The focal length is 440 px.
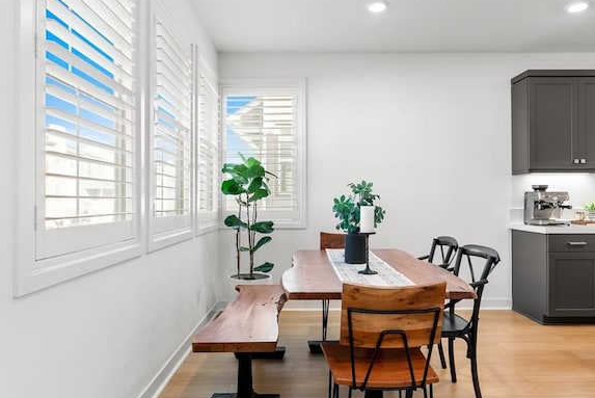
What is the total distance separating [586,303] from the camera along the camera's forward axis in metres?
4.12

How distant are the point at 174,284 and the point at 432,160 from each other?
9.93 feet

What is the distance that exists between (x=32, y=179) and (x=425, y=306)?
58.7 inches

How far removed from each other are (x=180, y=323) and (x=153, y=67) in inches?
71.0

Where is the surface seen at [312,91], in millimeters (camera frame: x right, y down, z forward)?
(157, -1150, 4770)

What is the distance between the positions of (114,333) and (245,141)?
3.02 metres

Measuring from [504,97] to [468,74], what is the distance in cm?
45

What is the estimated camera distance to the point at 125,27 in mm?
2224

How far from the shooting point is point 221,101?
4.78 meters

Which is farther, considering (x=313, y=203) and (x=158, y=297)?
(x=313, y=203)

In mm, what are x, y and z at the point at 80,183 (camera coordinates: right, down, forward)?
(-882, -63, 1794)

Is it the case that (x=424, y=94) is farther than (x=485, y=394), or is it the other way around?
(x=424, y=94)

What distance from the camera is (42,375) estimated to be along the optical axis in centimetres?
148

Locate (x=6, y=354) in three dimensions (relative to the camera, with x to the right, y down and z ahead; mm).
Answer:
(-862, 462, 1300)

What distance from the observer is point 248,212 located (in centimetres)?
448

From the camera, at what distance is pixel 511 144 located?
4.75m

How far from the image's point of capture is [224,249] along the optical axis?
4.78 meters

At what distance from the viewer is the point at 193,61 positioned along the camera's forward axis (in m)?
3.62

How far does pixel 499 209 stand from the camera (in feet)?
15.6

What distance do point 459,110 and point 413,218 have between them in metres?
1.26

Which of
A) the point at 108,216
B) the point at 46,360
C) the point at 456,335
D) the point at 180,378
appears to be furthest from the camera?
the point at 180,378

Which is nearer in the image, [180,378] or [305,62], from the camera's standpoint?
[180,378]

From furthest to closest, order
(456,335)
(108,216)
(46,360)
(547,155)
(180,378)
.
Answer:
(547,155) > (180,378) > (456,335) > (108,216) > (46,360)
